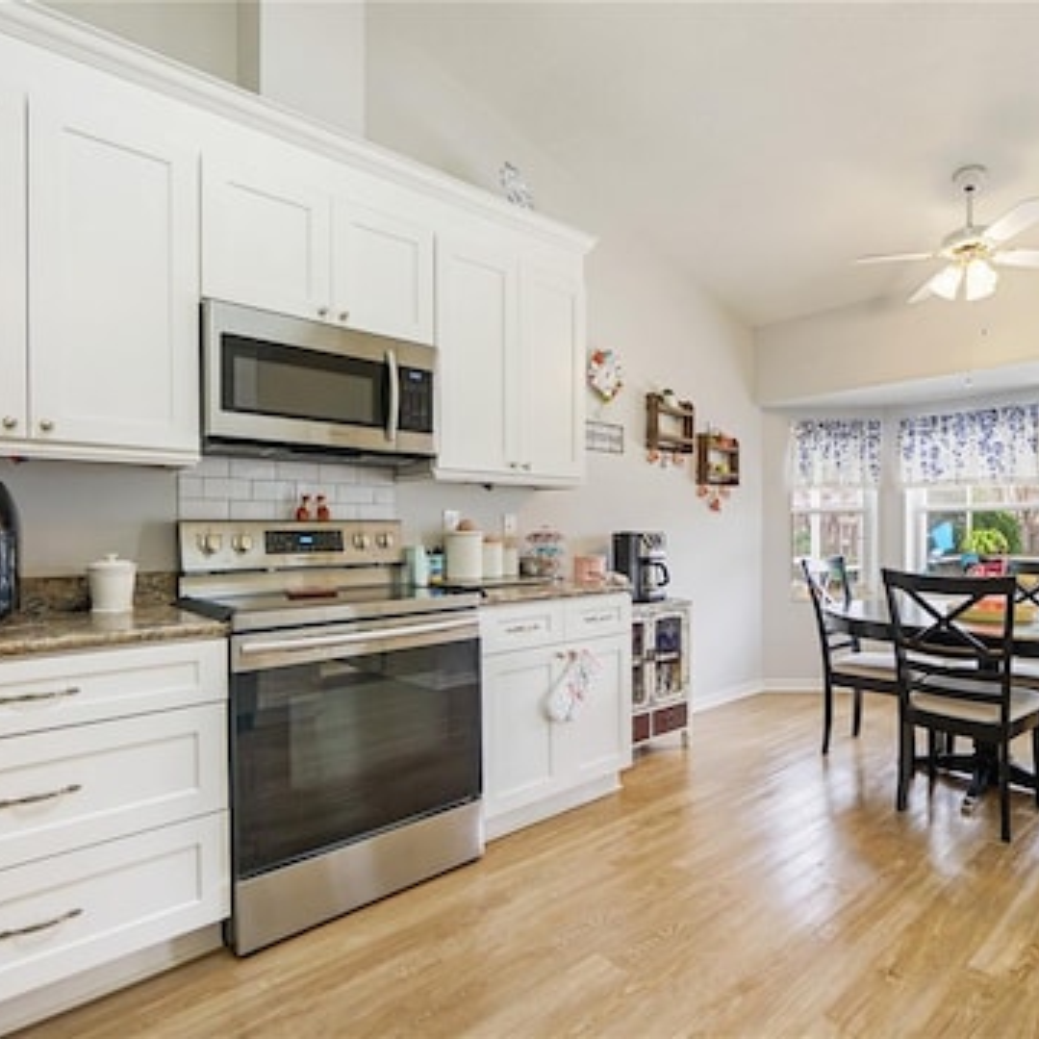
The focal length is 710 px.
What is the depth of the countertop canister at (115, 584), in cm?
210.0
